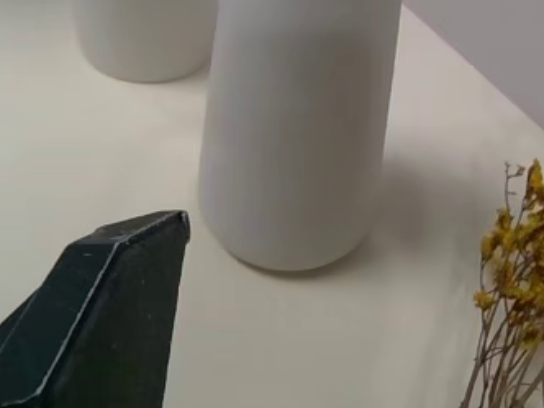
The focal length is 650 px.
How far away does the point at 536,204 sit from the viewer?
224 mm

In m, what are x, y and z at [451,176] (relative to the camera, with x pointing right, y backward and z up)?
(0.094, -0.331, 0.015)

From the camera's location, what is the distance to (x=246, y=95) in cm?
21.7

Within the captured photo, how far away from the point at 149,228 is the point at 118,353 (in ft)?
0.064

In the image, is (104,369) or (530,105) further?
(530,105)

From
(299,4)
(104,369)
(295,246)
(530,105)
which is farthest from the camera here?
(530,105)

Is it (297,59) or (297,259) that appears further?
(297,259)

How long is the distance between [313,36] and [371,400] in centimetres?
14.3

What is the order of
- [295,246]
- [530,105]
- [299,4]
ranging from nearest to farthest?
[299,4], [295,246], [530,105]

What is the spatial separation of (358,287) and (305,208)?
0.056 metres

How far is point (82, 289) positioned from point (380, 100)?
0.180m

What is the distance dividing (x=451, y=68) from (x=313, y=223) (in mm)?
190

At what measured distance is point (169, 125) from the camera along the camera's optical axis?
1.118ft

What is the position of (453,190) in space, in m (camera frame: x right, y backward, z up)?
(0.093, -0.324, 0.007)

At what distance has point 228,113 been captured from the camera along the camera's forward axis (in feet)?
0.751

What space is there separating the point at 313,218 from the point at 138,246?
0.175 m

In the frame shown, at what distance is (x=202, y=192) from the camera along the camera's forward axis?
276 mm

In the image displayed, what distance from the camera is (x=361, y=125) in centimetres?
23.3

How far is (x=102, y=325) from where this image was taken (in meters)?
0.070

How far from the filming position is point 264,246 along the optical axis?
0.264m

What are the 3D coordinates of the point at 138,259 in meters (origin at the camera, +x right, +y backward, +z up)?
(-0.016, -0.082, -0.007)

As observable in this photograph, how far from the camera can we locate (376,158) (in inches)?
10.14

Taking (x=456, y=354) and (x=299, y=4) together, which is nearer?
(x=299, y=4)
